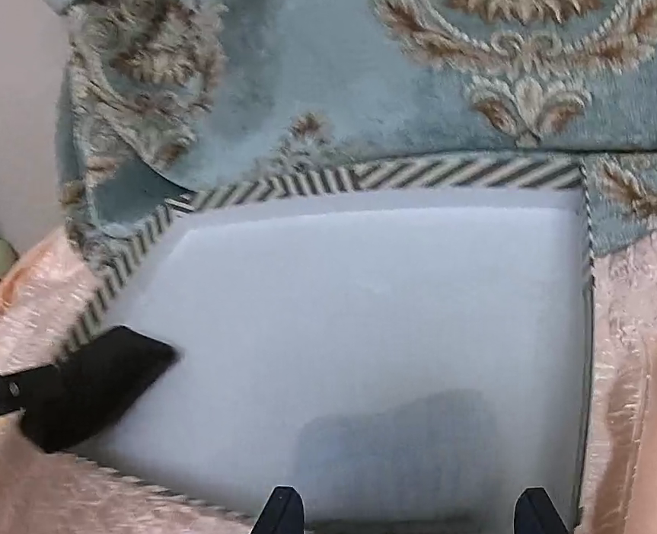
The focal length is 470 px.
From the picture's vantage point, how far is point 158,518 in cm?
20.5

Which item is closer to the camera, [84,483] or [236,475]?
[236,475]

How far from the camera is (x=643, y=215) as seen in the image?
0.756ft

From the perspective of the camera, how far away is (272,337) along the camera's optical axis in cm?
27.1

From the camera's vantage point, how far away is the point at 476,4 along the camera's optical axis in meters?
0.28

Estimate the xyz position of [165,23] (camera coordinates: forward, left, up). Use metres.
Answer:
(0.388, 0.159, 0.238)

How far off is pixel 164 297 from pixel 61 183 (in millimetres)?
228

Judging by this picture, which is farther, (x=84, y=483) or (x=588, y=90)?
(x=588, y=90)

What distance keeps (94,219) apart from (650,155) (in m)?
0.49

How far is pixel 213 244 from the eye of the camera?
0.38 meters

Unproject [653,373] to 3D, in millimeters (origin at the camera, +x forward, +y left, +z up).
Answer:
(163, -139, -39)

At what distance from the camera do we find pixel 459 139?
31.0cm

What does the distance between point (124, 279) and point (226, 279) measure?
9.6cm

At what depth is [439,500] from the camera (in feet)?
0.45

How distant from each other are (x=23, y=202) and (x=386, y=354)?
679 mm

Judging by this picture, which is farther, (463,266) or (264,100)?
(264,100)

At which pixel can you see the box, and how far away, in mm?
(397, 175), 306 mm

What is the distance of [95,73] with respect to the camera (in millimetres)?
369
